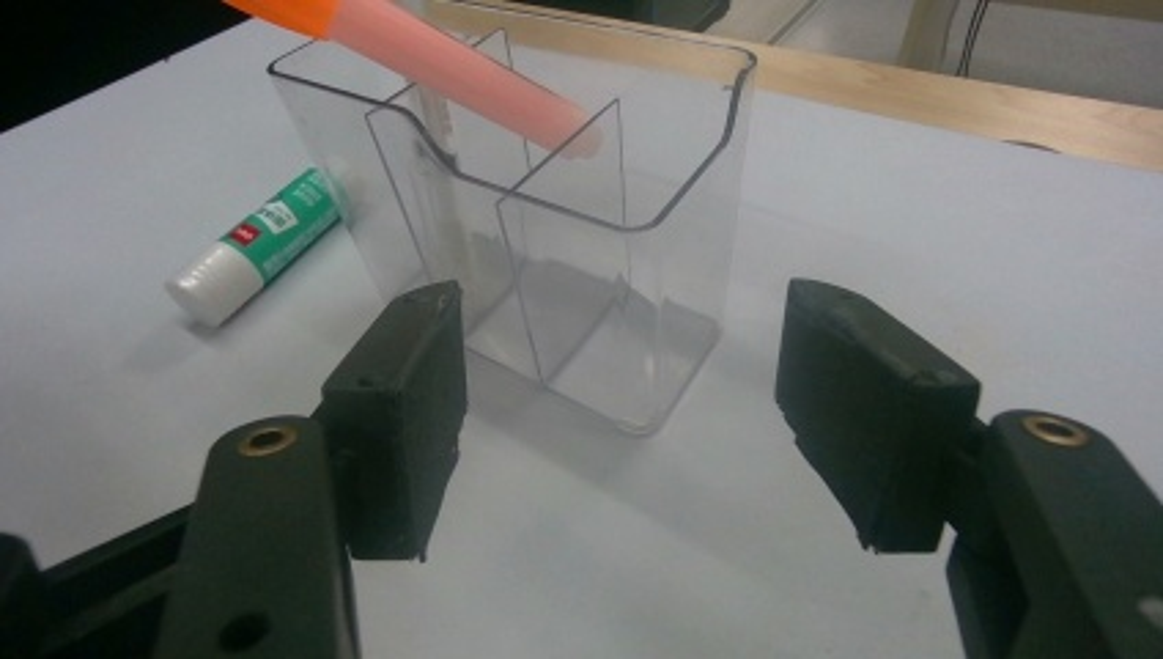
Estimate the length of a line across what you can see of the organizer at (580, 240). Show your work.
Actual span ≈ 12.7 cm
Edges: (335, 184), (730, 246)
Span in the image = sqrt((730 - 335)^2 + (246 - 184)^2) = 400 px
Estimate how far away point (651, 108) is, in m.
0.179
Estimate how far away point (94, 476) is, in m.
0.205
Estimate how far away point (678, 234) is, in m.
0.142
